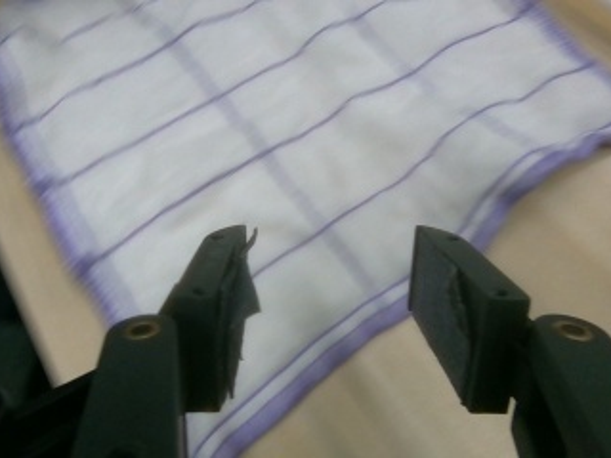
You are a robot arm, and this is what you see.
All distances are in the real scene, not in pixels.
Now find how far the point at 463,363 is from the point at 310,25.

They're about 20.2cm apart.

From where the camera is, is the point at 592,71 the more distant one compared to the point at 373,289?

Yes

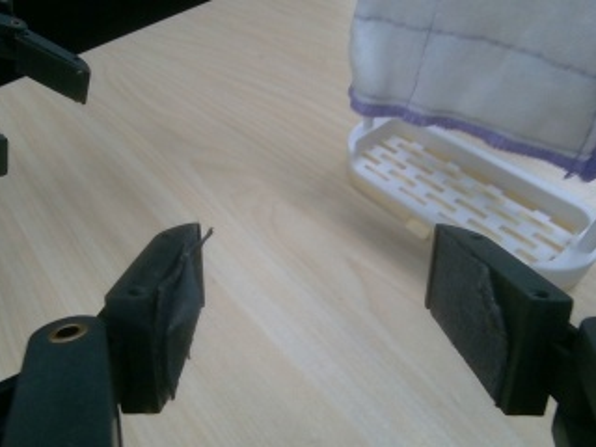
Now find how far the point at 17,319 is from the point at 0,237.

They're about 8.2cm apart.

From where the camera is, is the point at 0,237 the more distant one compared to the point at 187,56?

No

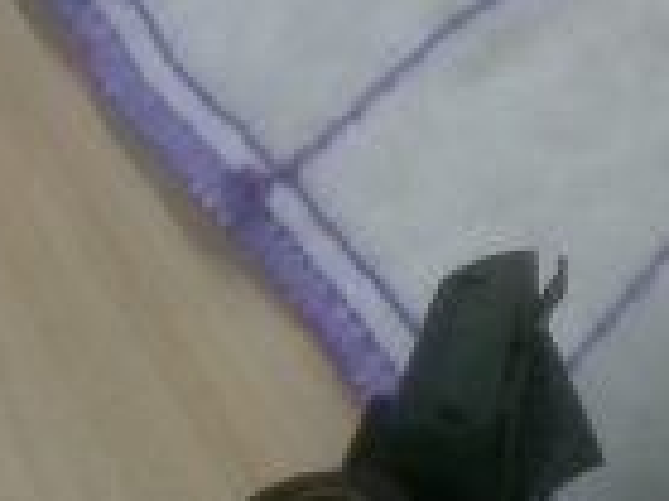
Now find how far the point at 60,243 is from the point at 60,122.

They're about 1.9cm apart.

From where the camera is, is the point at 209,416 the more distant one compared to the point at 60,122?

No

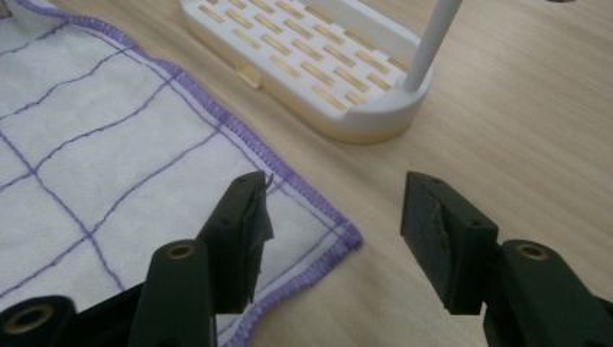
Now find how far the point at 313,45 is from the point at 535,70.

They're about 13.3cm apart.

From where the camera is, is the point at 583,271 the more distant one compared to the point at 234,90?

No

